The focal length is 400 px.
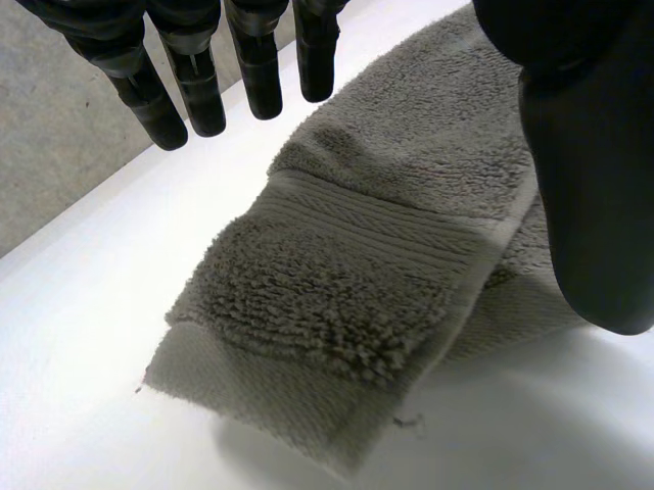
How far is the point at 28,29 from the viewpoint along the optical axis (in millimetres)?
540

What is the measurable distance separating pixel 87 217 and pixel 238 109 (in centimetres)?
25.0

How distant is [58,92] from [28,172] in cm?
12.7

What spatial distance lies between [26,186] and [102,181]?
0.334ft

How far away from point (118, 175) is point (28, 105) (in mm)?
146

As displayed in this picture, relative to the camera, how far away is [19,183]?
1.936 ft

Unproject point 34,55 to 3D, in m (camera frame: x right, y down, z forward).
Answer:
(-0.407, -0.268, 0.551)

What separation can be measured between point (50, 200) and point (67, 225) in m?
0.12

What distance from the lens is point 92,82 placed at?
0.59m

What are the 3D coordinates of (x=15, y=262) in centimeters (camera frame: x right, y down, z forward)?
(-40.8, 1.9, 51.9)

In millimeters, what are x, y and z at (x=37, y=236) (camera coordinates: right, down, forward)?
(-426, -18, 583)

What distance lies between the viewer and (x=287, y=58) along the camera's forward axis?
642 mm

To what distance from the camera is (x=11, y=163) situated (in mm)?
578

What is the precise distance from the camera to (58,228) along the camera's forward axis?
555mm

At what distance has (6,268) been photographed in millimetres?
513

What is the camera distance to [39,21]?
544 mm

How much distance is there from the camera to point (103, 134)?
62.3cm
